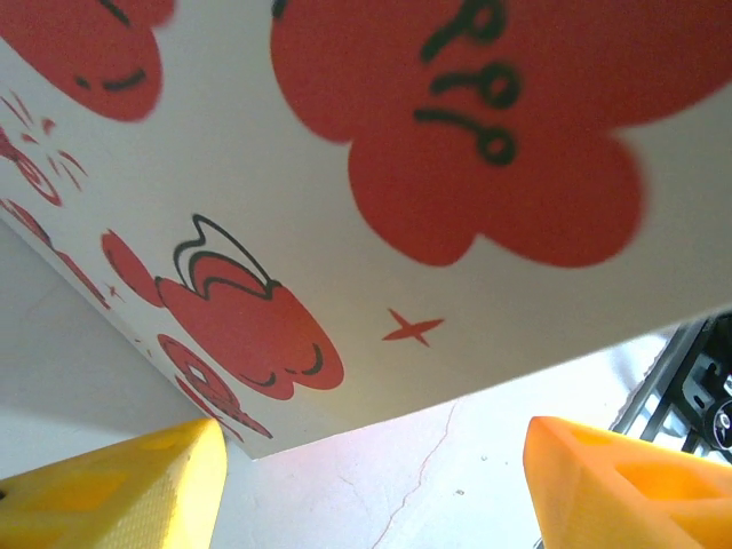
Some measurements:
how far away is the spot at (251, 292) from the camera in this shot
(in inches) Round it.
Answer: The camera is 4 in from the spot at (251, 292).
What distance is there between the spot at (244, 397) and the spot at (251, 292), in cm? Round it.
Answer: Close to 7 cm.
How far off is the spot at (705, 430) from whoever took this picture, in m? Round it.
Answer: Around 0.32 m.
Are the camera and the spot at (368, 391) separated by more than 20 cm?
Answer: no
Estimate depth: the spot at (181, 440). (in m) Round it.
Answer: Somewhere near 0.08 m.
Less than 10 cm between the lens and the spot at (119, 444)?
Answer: yes
